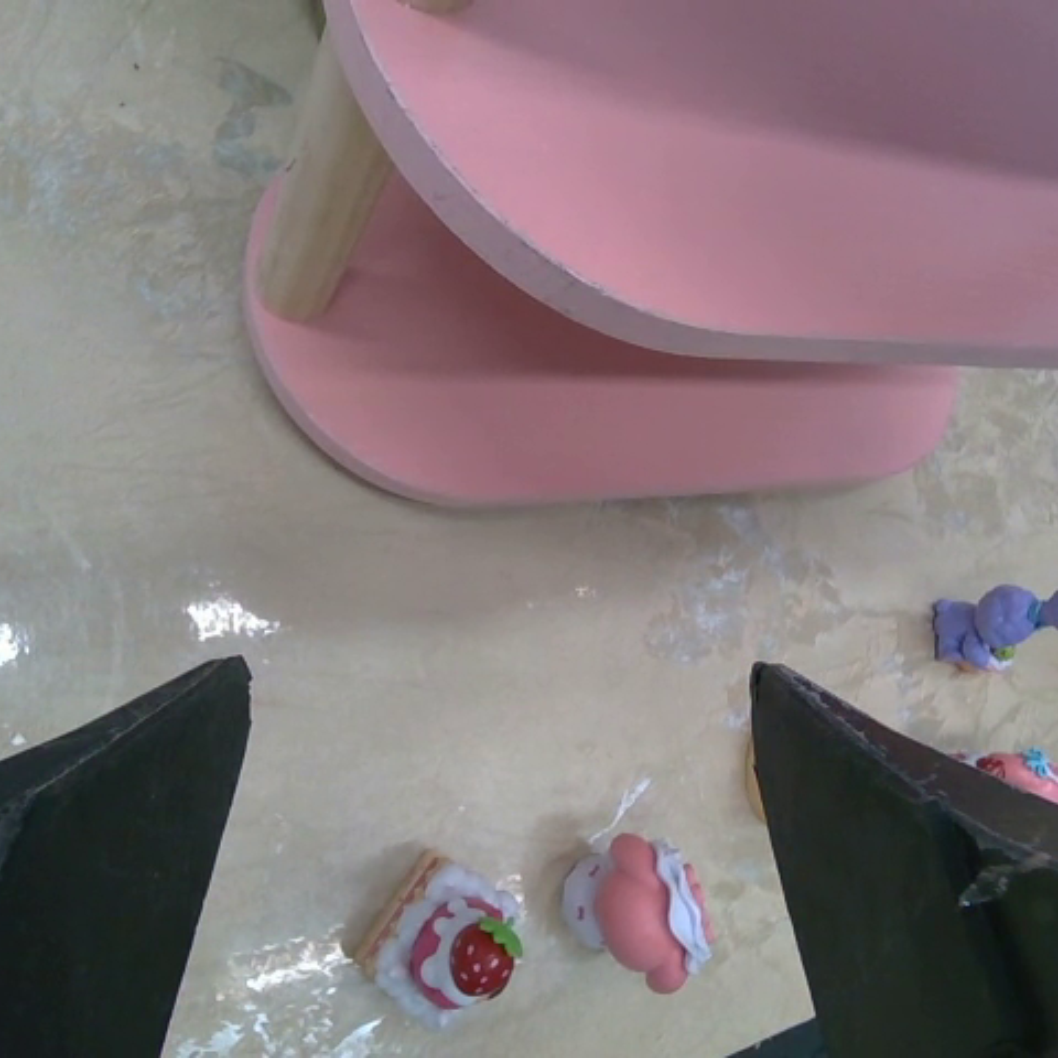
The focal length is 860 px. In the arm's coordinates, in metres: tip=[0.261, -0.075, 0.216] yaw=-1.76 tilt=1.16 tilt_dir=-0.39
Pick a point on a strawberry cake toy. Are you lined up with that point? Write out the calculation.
Strawberry cake toy: pixel (444, 948)
Going straight down, the gripper lands at: (299, 733)
Error right in the image ~ 0.043 m
Error up in the image ~ -0.071 m
Image right, in the arm's axes = (cos(yaw), sin(yaw)) = (cos(-1.76), sin(-1.76)) = (-0.188, -0.982)
Image up, in the arm's axes = (-sin(yaw), cos(yaw)) = (0.982, -0.188)
Move = error right * image right + error up * image up = 0.043 * (-0.188, -0.982) + (-0.071) * (0.982, -0.188) = (-0.078, -0.029) m
Goal = tip + move = (0.261, -0.075) + (-0.078, -0.029) = (0.183, -0.104) m
Length of the move = sqrt((-0.078)**2 + (-0.029)**2) = 0.083 m
Lined up (within 0.02 m)? 0.083 >= 0.02, so no
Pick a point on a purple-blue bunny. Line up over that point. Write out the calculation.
Purple-blue bunny: pixel (977, 633)
Going straight down, the gripper lands at: (299, 733)
Error right in the image ~ 0.351 m
Error up in the image ~ 0.057 m
Image right, in the arm's axes = (cos(yaw), sin(yaw)) = (cos(-1.76), sin(-1.76)) = (-0.188, -0.982)
Image up, in the arm's axes = (-sin(yaw), cos(yaw)) = (0.982, -0.188)
Move = error right * image right + error up * image up = 0.351 * (-0.188, -0.982) + 0.057 * (0.982, -0.188) = (-0.010, -0.355) m
Goal = tip + move = (0.261, -0.075) + (-0.010, -0.355) = (0.251, -0.430) m
Length of the move = sqrt((-0.010)**2 + (-0.355)**2) = 0.355 m
Lined up before moving (within 0.02 m)? 0.355 >= 0.02, so no
